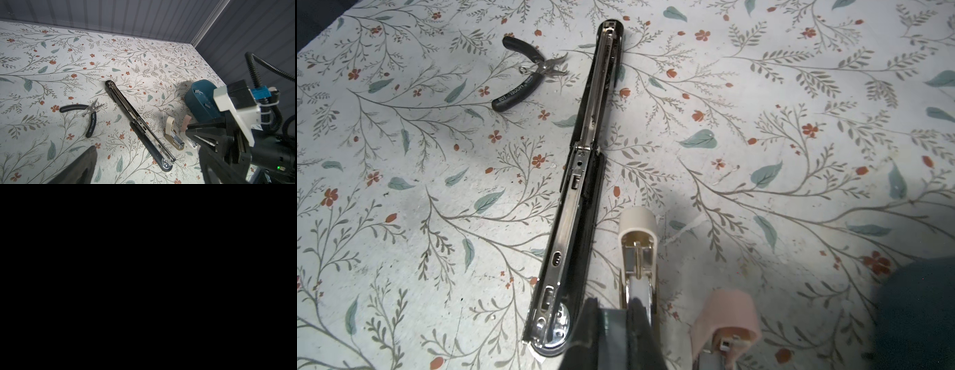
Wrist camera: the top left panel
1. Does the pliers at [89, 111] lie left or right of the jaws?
Left.
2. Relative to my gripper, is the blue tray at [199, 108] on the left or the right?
Right.
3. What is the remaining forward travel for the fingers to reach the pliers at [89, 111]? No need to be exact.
17 cm.
